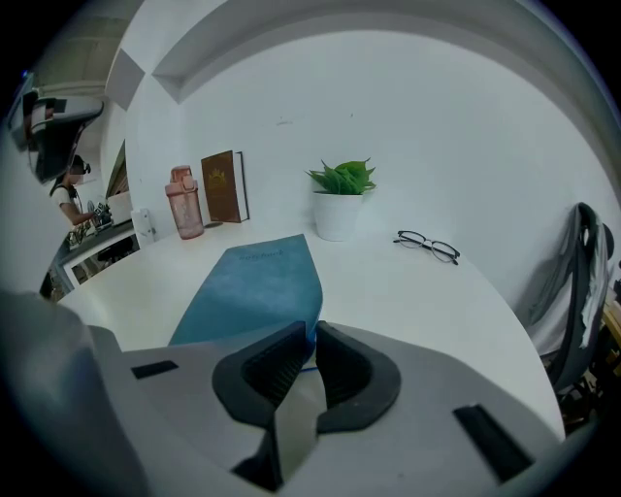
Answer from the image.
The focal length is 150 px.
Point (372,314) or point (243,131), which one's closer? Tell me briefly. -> That would be point (372,314).
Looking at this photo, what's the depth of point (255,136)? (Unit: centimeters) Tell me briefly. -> 34.7 cm, roughly.
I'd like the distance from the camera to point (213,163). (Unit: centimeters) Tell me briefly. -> It's 36.7 cm away.
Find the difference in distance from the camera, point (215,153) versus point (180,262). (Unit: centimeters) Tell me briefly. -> About 17.8 cm.
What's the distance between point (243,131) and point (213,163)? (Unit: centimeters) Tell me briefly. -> About 13.2 cm.
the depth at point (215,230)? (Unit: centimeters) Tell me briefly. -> Point (215,230) sits about 37.9 cm away.
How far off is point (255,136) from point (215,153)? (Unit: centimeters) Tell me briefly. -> The distance is about 18.6 cm.
